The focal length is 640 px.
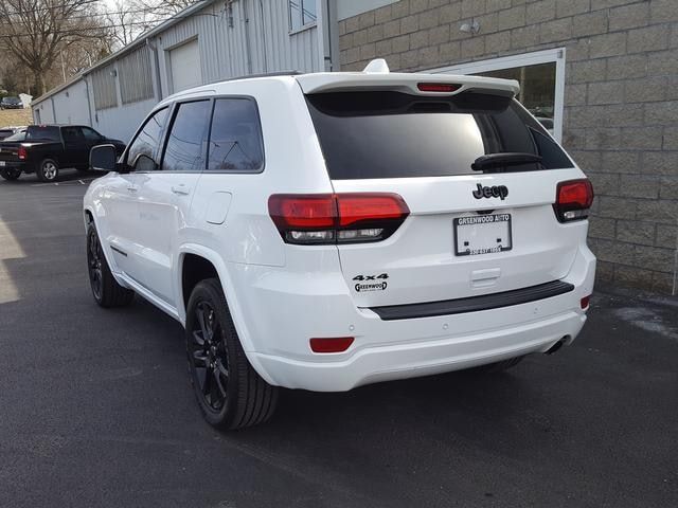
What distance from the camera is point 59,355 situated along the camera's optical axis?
4738mm

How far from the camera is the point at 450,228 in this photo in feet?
9.34

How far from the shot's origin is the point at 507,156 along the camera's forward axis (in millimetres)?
3096

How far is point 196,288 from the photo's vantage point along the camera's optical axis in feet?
11.3

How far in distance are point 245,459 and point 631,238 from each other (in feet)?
15.0

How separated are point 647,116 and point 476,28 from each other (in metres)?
2.47

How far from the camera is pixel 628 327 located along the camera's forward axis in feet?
16.8

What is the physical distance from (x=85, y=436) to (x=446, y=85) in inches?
104

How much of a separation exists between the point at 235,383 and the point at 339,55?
26.8ft

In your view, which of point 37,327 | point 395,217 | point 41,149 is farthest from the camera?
point 41,149

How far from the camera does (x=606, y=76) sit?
20.1ft

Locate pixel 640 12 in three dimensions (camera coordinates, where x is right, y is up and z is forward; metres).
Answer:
(2.70, 2.17, 5.73)

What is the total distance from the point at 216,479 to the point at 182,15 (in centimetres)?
1724

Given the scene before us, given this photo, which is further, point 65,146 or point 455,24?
point 65,146

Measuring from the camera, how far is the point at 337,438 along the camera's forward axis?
338 centimetres

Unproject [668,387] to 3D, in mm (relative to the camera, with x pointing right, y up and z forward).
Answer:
(2047, -831, 3963)

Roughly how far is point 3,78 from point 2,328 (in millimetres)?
83668

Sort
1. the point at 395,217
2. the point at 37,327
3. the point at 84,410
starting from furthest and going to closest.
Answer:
the point at 37,327 → the point at 84,410 → the point at 395,217

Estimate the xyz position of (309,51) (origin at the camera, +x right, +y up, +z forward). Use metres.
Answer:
(-0.55, 3.82, 12.04)

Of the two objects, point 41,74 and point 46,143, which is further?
point 41,74

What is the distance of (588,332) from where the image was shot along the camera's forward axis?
16.5ft

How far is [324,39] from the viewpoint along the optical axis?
33.8 feet

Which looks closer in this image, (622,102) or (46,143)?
(622,102)
